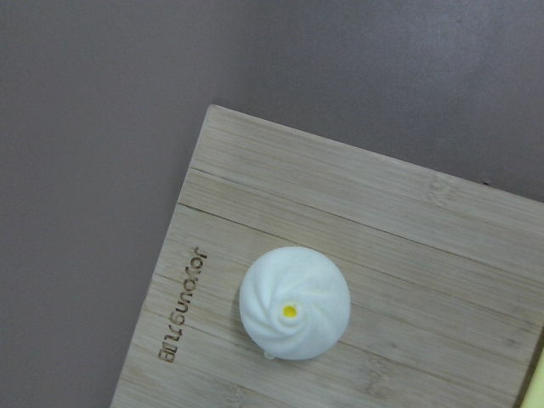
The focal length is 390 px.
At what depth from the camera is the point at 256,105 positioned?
253 mm

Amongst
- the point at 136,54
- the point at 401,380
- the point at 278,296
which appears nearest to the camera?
the point at 278,296

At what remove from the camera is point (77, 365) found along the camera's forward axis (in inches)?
10.23

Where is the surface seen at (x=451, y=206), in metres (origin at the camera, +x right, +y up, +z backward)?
(0.101, -0.002, -0.222)

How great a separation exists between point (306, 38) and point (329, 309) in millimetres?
168

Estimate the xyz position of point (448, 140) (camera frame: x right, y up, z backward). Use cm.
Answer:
(10.7, 3.8, -23.9)

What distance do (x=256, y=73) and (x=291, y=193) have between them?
0.08 metres

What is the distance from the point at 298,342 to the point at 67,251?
16.9 centimetres

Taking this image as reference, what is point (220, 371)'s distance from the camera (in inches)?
9.17

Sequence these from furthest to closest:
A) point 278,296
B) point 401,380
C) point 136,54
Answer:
point 136,54 → point 401,380 → point 278,296

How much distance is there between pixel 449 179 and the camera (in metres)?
0.22

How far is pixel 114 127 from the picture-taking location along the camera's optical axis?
0.862ft

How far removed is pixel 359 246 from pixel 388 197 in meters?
0.03

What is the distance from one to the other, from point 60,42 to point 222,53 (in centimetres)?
11.4

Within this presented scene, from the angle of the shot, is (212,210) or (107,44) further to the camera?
(107,44)

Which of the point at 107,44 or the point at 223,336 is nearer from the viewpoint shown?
the point at 223,336

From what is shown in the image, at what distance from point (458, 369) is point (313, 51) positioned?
0.21 meters

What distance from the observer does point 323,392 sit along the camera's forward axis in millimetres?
226

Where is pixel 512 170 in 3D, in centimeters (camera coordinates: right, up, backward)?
(14.3, 1.9, -23.5)

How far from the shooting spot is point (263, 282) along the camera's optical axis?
201 mm

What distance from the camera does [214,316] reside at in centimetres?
23.4

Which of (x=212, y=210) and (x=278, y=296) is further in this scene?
(x=212, y=210)

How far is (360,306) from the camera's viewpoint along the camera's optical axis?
22.5 centimetres
